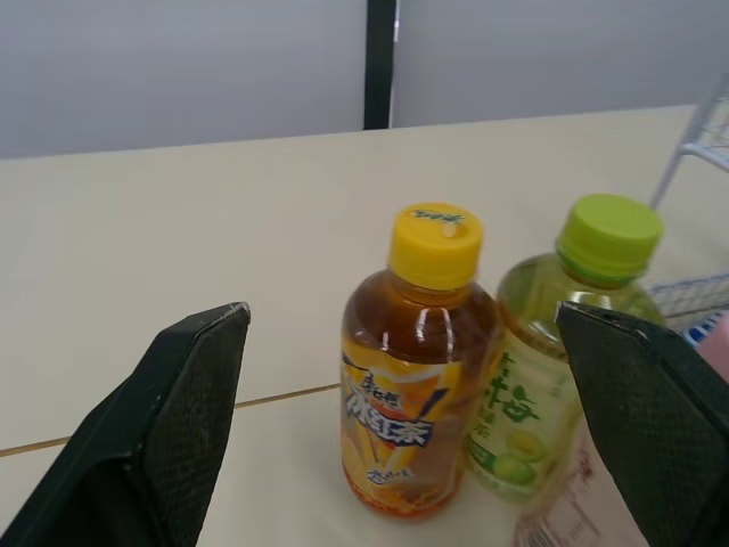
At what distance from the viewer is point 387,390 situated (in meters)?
0.157

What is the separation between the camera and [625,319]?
3.24 inches

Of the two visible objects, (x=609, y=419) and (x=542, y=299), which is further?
(x=542, y=299)

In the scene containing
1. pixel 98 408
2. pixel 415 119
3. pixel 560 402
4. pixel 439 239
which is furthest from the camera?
pixel 415 119

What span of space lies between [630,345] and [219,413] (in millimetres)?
73

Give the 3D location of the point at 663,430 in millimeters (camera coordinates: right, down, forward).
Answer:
(45, 23, 67)

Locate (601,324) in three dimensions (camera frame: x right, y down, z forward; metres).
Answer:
(0.045, 0.009, 0.086)

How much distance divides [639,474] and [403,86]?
0.755 m

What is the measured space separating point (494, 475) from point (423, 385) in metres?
0.102

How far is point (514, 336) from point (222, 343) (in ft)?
0.400

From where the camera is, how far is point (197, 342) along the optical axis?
74 millimetres

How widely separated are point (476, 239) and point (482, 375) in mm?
58

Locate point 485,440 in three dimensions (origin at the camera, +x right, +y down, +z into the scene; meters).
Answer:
(0.057, 0.078, 0.212)

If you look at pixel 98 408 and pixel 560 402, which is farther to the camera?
pixel 560 402

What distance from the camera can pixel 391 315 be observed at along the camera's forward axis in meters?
0.153

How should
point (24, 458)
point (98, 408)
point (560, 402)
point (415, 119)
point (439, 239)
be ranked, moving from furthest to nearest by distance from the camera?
point (415, 119), point (24, 458), point (560, 402), point (439, 239), point (98, 408)

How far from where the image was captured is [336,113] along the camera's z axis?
2.384 feet

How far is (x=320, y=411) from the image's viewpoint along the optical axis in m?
0.268

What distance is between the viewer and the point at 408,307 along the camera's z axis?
150mm

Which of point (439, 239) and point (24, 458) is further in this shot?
point (24, 458)

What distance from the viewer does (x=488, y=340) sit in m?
0.160

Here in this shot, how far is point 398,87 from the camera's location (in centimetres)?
74.1

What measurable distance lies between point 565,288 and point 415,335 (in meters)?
0.056
